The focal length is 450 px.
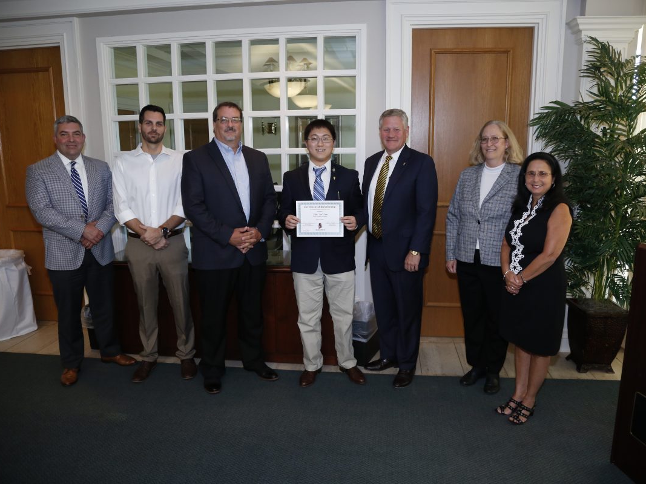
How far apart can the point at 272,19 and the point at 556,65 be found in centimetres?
218

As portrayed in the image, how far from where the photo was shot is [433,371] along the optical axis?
3.14m

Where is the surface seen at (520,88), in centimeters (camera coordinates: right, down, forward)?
(151, -118, 344)

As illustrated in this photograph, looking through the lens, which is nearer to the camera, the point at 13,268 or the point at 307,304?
the point at 307,304

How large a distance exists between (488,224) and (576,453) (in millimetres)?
1243

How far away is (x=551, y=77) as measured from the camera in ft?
10.8

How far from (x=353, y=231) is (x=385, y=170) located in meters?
0.43

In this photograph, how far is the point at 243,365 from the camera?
310 cm

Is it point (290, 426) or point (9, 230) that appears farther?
point (9, 230)

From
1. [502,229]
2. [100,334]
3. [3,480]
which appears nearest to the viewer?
[3,480]

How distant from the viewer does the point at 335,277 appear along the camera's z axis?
2.81 m

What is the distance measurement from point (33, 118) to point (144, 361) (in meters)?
2.53

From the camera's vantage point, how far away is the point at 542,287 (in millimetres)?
2285

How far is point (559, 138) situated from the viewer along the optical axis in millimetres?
2973

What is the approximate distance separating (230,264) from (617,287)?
8.33 feet

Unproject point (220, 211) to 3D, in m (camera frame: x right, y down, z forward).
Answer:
(-0.63, -0.19, 2.76)

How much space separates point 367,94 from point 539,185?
5.60ft

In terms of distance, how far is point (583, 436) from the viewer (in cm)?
234

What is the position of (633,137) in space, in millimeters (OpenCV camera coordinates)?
(1910, -646, 2761)

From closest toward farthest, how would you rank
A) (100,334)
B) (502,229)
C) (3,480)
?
(3,480) → (502,229) → (100,334)

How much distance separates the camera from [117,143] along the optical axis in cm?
394

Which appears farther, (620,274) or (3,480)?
(620,274)

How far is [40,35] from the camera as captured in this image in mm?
3852
